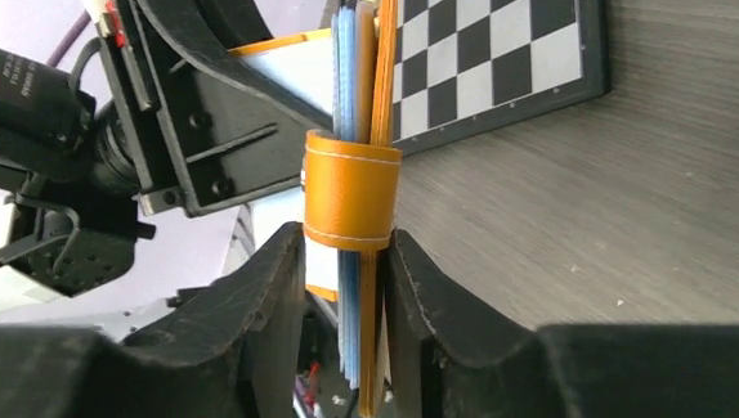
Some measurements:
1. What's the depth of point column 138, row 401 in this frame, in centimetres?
around 4.4 cm
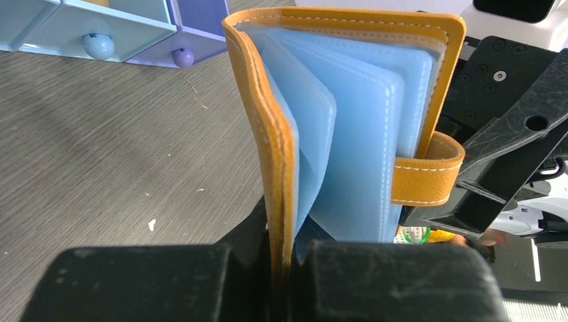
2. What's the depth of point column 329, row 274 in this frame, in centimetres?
around 3.2 cm
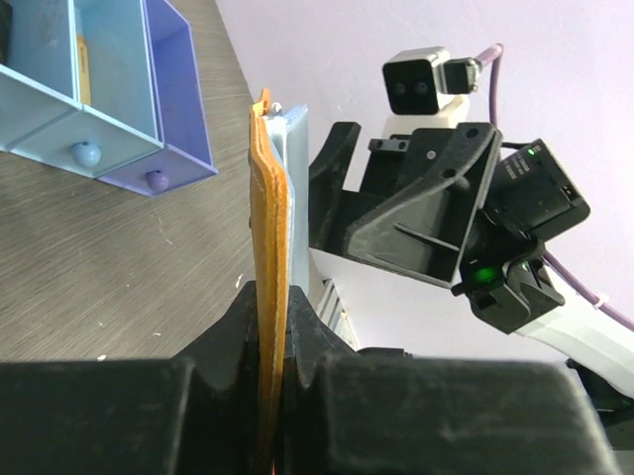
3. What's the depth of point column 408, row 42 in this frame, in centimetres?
around 68.0 cm
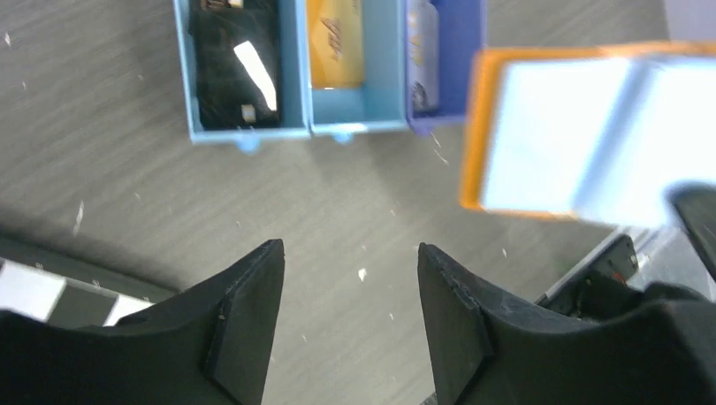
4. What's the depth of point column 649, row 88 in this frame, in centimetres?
around 17.8 cm
